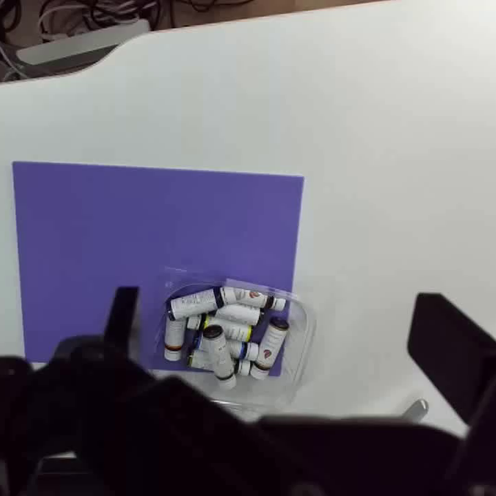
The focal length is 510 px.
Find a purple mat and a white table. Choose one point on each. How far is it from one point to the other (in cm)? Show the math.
Purple mat: pixel (153, 220), depth ≈ 58.2 cm
White table: pixel (429, 173), depth ≈ 55.7 cm
Difference across the image ≈ 30.9 cm
Depth difference = 58.2 - 55.7 = 2.5 cm
Total distance = √(difference across the image² + depth difference²) = √(30.9² + 2.5²) = 31.0 cm
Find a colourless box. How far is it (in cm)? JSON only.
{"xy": [304, 337], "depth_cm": 62.7}
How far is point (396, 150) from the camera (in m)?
0.549
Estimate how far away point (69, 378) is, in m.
0.111
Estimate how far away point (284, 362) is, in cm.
63.9
